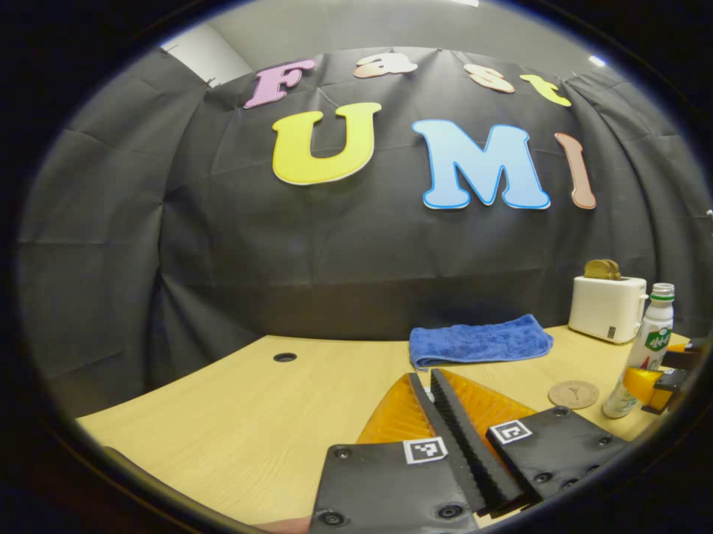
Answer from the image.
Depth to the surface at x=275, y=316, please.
726 mm

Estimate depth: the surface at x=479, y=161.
586 mm

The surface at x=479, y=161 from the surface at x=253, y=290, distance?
861 mm

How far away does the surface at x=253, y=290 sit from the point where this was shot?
722 mm

